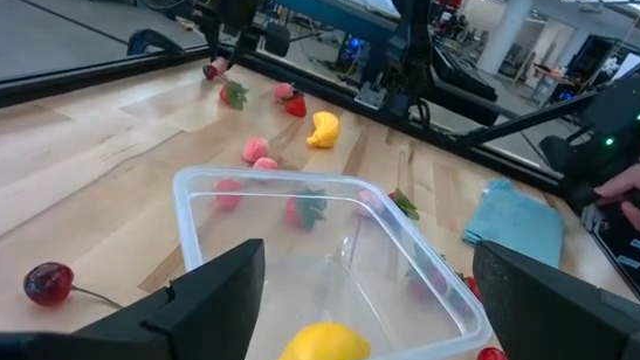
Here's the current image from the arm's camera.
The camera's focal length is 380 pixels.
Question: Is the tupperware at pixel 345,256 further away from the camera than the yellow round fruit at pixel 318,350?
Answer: Yes

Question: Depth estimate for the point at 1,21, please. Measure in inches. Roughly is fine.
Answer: Depth: 93 inches.

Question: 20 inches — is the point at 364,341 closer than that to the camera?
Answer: Yes

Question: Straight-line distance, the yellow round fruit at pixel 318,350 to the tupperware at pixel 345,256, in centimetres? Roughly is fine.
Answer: I'd say 15 centimetres.

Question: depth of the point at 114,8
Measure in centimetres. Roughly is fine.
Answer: Its depth is about 328 centimetres.

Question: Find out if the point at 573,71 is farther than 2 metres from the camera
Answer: Yes

